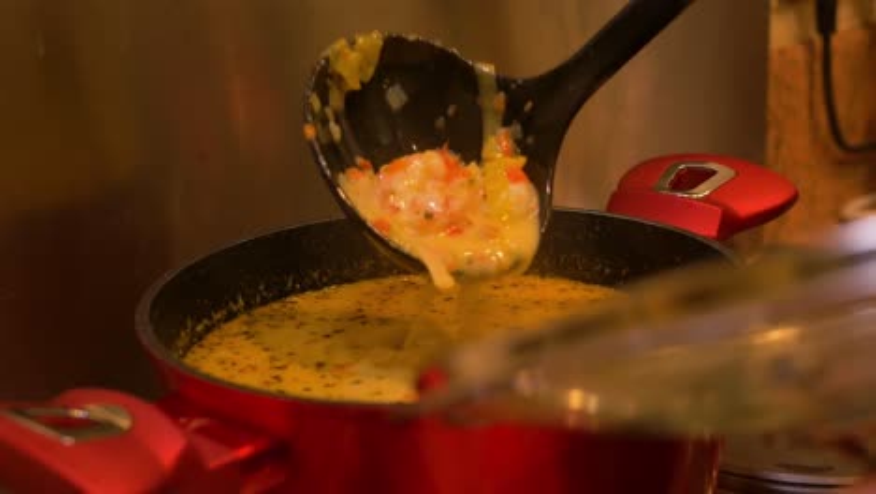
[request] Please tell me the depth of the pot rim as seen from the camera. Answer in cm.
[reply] 55.4
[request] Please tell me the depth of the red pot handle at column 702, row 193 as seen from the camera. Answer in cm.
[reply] 75.7
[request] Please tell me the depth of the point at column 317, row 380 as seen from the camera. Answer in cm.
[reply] 67.6
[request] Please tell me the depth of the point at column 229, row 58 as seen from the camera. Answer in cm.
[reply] 72.9
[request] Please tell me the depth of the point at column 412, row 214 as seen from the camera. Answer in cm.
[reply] 68.6
